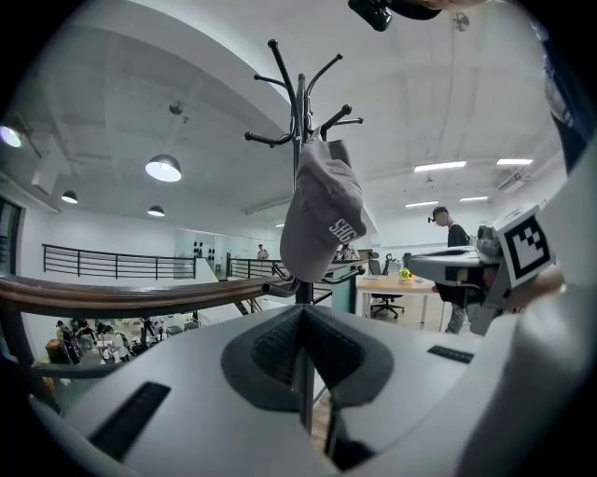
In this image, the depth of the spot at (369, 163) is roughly 3.19 metres.
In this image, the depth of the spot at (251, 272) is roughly 4.97 metres.
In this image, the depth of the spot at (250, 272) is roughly 4.99 metres.
